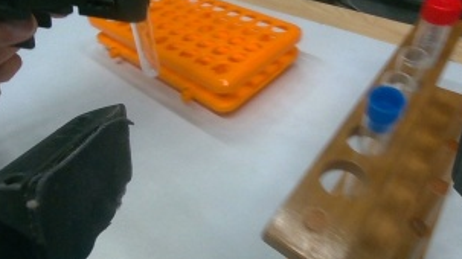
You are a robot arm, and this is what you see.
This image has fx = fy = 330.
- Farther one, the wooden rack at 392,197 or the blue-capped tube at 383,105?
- The wooden rack
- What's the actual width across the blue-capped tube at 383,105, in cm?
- 1.5 cm
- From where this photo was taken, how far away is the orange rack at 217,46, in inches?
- 13.0 in
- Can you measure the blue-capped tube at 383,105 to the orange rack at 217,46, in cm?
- 21.3 cm
